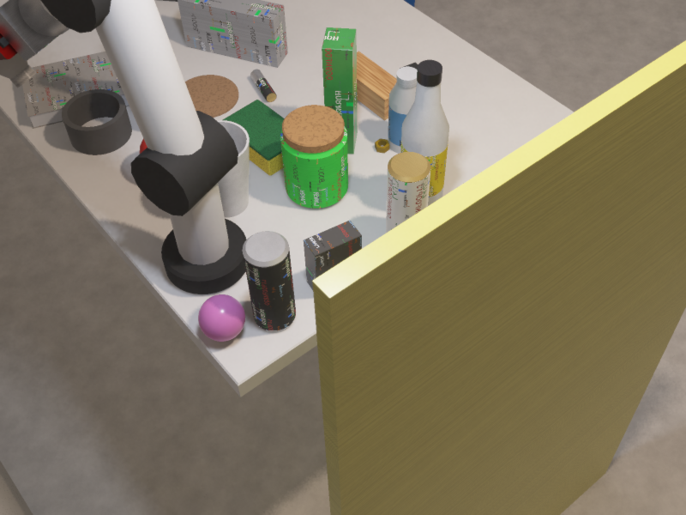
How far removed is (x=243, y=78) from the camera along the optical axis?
4.496 ft

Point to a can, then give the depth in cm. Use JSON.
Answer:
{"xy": [406, 187], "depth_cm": 104.0}

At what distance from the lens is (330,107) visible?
3.903ft

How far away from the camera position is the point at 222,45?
1.393m

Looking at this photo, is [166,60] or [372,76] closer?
[166,60]

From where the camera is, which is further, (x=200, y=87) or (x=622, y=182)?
(x=200, y=87)

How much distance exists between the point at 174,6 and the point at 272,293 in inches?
28.83

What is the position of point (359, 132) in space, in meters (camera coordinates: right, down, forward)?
(0.025, -0.187, 1.283)

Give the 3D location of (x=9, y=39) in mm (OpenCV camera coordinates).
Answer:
(-363, -237, 931)

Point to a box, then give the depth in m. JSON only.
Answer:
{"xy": [236, 28], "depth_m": 1.356}

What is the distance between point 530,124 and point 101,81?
664 mm

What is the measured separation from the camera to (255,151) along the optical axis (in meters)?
1.215

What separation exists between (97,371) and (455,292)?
4.693 ft

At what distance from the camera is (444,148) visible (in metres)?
1.087

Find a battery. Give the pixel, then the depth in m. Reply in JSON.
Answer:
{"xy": [263, 86], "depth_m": 1.330}

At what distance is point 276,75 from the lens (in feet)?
4.509

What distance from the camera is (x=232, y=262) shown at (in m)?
1.082

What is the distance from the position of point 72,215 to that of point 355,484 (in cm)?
165.0

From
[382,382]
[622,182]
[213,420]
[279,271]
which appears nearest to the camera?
[382,382]

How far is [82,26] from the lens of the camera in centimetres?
83.1
